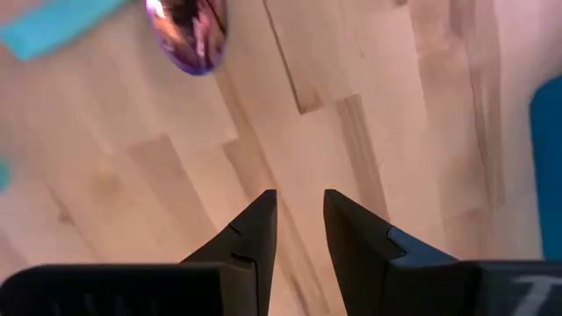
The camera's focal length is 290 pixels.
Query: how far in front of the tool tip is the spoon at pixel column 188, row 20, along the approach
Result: Around 6.6 centimeters forward.
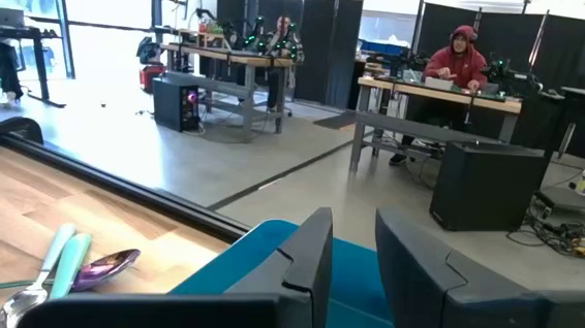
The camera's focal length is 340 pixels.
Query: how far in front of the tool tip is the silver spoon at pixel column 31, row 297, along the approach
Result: Around 13.0 centimeters forward.
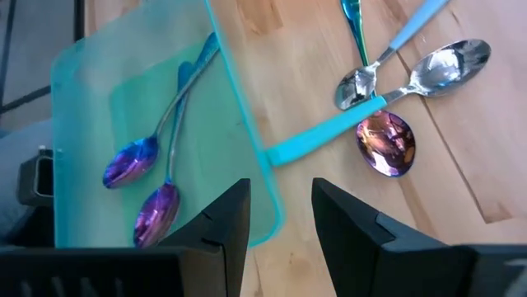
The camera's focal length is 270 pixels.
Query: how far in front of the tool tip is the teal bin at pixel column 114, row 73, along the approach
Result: Around 24.2 centimeters forward.
